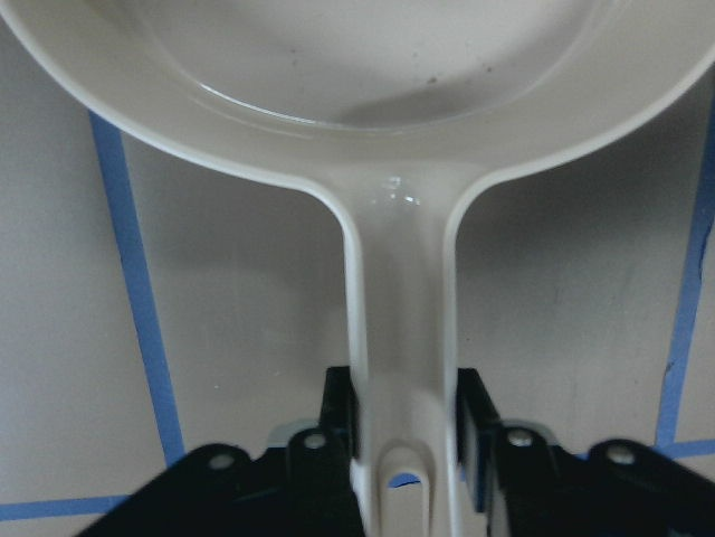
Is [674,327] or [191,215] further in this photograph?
[674,327]

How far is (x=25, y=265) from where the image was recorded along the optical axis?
0.680ft

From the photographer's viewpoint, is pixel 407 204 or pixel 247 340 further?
pixel 247 340

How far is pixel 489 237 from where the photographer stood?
0.712ft

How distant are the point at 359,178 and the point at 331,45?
6.3 centimetres

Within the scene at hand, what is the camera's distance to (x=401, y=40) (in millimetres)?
186

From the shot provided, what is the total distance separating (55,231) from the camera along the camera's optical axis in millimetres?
204

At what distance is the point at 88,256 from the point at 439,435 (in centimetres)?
15.2

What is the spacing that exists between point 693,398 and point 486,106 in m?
0.177

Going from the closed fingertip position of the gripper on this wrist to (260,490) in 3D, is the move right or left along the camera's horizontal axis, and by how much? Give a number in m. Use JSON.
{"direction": "left", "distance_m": 0.032}

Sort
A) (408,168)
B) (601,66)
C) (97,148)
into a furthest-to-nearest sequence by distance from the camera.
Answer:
(97,148) > (601,66) > (408,168)

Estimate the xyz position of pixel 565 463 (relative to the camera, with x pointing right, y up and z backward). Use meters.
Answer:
(0.040, -0.039, -0.104)

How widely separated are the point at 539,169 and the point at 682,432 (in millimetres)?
192

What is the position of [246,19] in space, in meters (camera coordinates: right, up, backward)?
(-0.042, 0.085, -0.180)

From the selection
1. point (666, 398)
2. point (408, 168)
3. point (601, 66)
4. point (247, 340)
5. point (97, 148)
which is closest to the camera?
point (408, 168)

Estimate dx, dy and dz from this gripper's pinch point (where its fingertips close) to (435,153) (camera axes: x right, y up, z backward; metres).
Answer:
(0.011, 0.075, -0.011)

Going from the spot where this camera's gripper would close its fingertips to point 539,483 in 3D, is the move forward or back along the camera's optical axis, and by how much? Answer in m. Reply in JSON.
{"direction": "back", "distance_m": 0.071}

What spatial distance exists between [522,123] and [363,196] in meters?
0.069

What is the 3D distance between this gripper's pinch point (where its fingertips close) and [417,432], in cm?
1.2

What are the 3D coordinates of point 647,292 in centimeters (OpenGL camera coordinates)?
(12.4, -1.1, -23.1)

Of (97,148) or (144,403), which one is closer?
(97,148)

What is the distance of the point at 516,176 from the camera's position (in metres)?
0.144

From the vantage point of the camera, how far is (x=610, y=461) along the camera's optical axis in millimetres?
102

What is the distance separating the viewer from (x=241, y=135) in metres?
0.182

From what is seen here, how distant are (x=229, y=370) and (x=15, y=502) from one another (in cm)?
12.4

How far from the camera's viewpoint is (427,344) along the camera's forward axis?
157mm

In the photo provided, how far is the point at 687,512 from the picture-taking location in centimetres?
8.7
